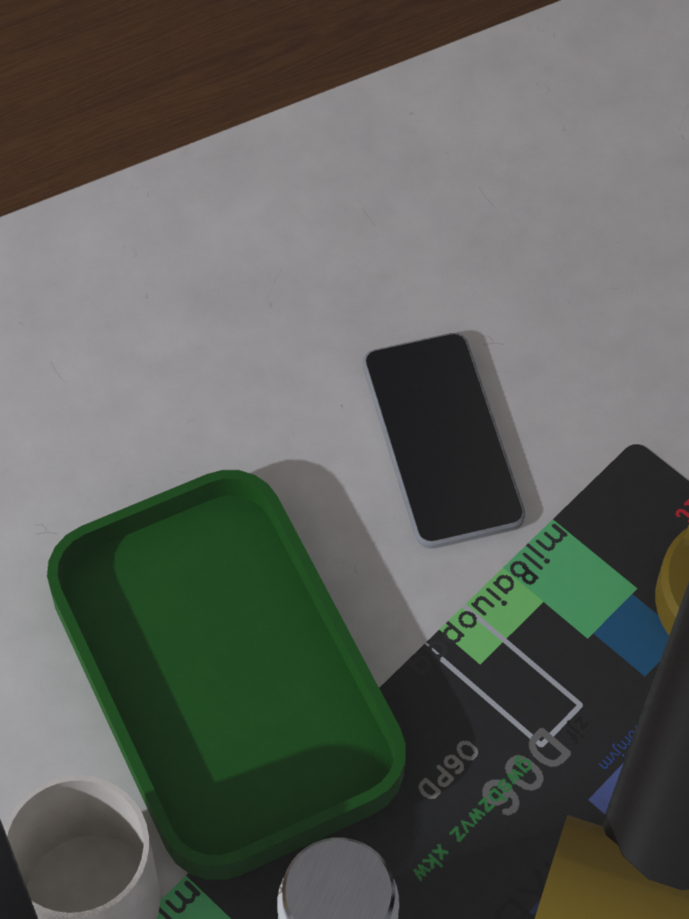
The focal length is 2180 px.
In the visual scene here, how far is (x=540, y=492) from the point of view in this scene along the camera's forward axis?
1401mm

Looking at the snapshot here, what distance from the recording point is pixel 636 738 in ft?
2.554

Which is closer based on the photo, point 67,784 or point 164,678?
point 67,784

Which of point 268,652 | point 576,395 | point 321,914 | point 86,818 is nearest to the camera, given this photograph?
point 321,914

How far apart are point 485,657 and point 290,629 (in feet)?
0.400

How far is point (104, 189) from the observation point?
4.966 feet

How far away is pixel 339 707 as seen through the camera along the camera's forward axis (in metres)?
1.323

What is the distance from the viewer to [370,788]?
1.298m

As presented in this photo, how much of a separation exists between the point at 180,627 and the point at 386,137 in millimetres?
403

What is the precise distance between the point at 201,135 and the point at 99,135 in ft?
0.353

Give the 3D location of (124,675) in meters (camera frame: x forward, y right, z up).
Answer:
(1.332, -0.135, -0.132)

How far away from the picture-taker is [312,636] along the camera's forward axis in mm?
1346

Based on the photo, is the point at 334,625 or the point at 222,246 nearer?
the point at 334,625

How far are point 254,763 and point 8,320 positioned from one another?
1.178 feet

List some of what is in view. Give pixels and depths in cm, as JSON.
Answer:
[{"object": "phone", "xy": [443, 441], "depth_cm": 140.9}]

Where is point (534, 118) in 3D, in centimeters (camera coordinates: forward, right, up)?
(154.7, 13.5, 24.2)

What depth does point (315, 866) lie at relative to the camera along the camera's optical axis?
3.815 feet

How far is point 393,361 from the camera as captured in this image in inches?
56.62
